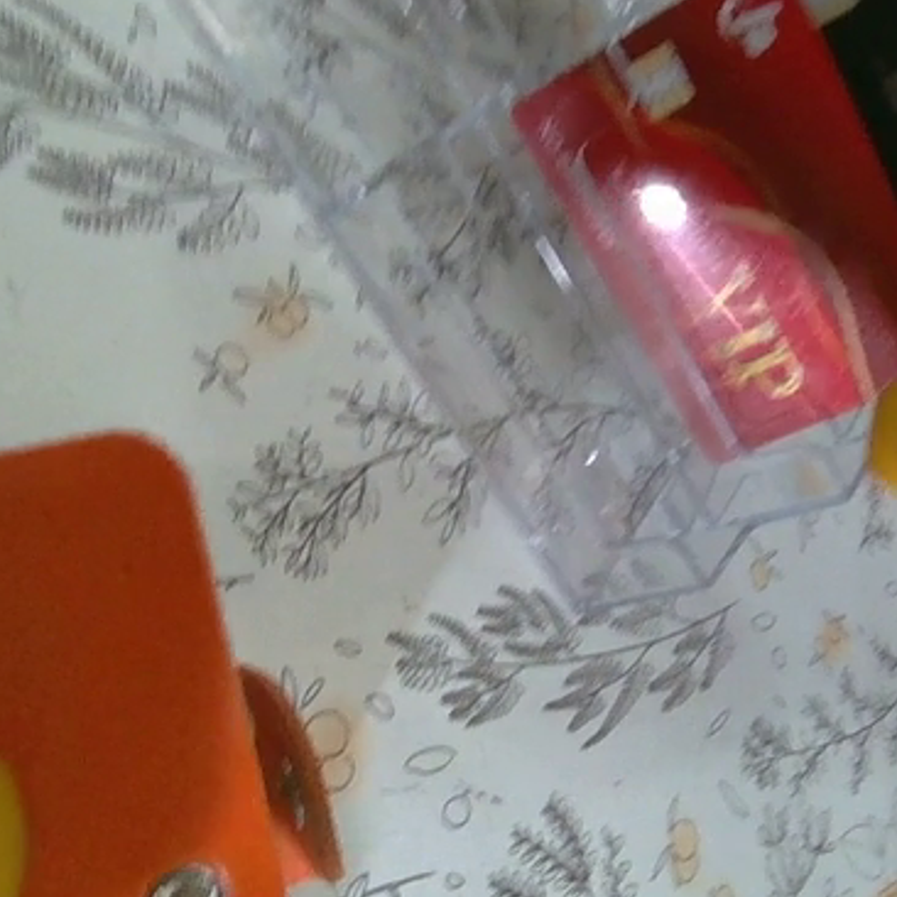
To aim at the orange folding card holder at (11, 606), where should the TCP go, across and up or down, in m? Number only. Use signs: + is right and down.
-0.050, -0.014
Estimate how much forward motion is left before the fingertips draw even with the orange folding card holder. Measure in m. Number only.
0.011
